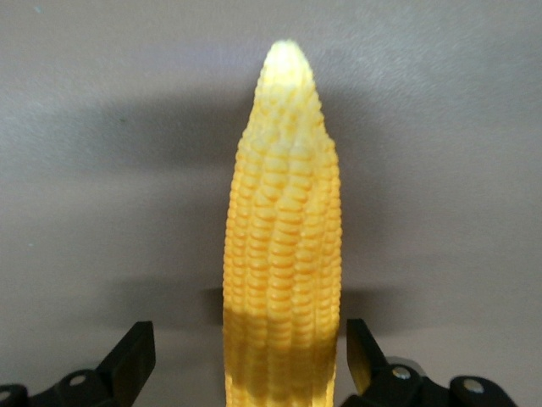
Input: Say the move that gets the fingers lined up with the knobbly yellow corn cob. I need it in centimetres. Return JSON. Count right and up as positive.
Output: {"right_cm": 1.4, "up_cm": 5.7}
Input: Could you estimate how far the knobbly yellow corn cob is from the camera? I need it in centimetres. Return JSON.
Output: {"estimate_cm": 11.5}
